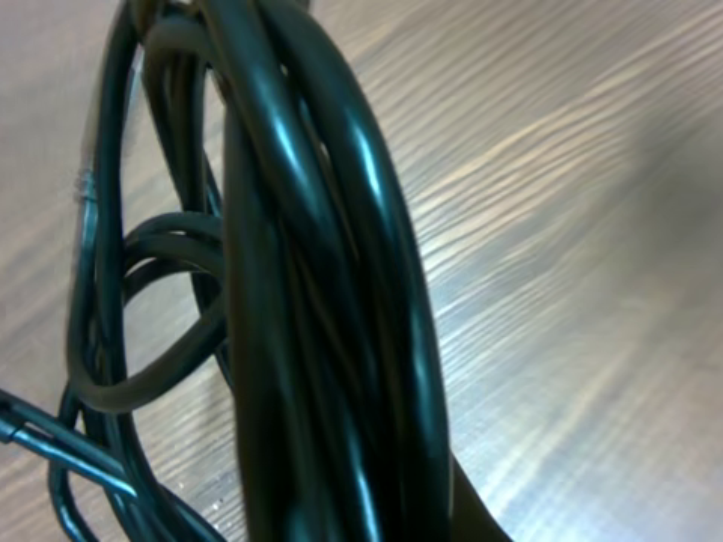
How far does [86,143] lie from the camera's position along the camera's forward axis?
33.2 centimetres

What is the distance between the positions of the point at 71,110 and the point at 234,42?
333mm

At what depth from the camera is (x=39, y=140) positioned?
1.090 feet

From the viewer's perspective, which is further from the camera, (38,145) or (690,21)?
(690,21)

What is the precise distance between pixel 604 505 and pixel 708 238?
0.650 feet

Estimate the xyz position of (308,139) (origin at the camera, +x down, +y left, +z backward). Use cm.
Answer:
(-1.7, 0.7, -6.5)

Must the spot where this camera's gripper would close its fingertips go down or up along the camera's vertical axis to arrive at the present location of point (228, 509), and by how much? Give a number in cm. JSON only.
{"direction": "down", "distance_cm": 10.0}

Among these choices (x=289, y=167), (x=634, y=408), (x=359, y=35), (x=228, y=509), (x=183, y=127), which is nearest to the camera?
(x=289, y=167)

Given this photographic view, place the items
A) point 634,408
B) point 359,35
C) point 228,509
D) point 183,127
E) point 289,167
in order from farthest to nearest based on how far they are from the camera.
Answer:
point 359,35
point 634,408
point 228,509
point 183,127
point 289,167

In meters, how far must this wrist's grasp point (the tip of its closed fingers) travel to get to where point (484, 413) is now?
0.220

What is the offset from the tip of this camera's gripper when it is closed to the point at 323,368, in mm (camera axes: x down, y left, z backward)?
(-21, 10, 31)

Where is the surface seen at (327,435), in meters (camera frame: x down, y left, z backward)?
(0.020, 0.004, -0.061)

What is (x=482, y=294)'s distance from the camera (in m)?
0.315

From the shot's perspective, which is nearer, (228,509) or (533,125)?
(228,509)

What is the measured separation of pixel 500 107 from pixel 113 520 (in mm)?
357

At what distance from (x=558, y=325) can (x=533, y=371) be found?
0.034 meters

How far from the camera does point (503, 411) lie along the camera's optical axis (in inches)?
11.68

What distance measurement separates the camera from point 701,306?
31.8cm

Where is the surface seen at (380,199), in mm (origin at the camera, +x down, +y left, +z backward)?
(-9, -3, -65)

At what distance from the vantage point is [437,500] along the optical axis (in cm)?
6.1

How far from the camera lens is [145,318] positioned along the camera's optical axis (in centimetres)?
30.5

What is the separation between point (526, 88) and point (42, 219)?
1.118ft

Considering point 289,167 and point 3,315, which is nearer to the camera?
point 289,167

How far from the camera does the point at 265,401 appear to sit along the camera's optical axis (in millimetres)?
62

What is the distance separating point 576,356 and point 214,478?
231 mm

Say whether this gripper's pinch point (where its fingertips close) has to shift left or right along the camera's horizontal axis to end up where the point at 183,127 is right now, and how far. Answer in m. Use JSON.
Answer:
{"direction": "left", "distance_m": 0.045}

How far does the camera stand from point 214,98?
1.130 feet
